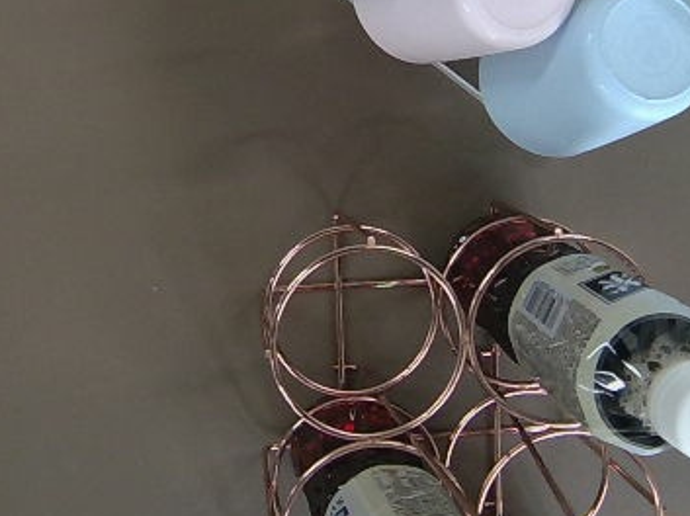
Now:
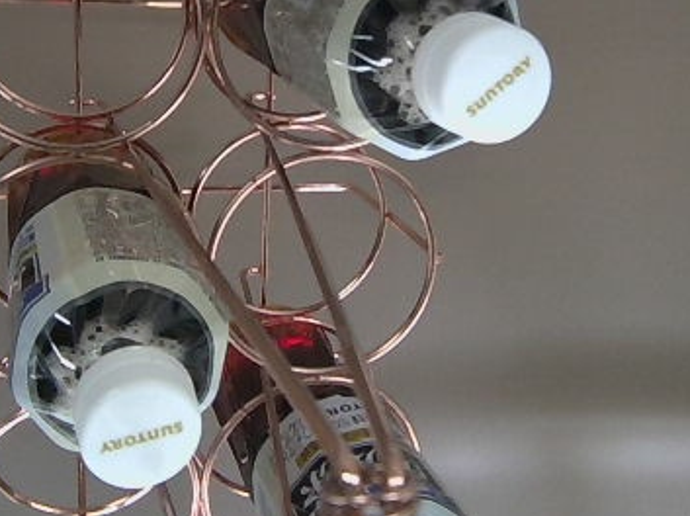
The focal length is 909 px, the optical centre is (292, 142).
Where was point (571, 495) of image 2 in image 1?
out of view
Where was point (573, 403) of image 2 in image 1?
out of view
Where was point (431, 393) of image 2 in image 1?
out of view
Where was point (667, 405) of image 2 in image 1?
out of view
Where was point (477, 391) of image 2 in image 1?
out of view
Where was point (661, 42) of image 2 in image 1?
out of view
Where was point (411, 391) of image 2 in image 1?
out of view
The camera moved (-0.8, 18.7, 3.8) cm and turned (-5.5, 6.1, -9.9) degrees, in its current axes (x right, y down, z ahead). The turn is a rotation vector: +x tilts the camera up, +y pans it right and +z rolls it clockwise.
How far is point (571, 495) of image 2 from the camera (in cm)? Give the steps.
Match in image 1: out of view, so can't triangulate
Depth: about 57.6 cm
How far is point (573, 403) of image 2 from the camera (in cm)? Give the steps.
Match in image 1: out of view, so can't triangulate
Depth: about 56.6 cm
